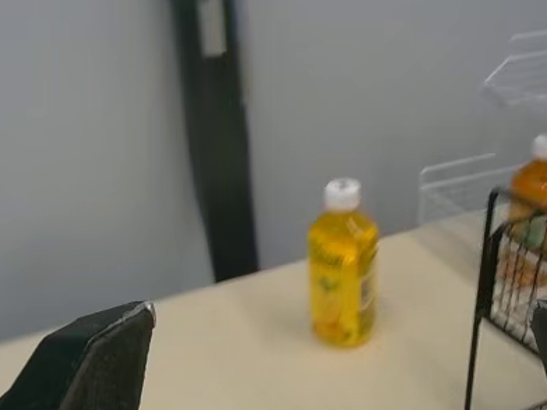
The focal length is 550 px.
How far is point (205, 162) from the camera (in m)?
0.703
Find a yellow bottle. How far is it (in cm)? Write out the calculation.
Position in the image: (342, 237)
Endpoints: (342, 179), (342, 345)
Size in the image = 345 - 179 = 166 px
True size ≈ 15.4 cm
Distance = focal length * true size / size in the image = 550 * 15.4 / 166 = 51.0 cm
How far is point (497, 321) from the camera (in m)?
0.292
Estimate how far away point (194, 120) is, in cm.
67.5
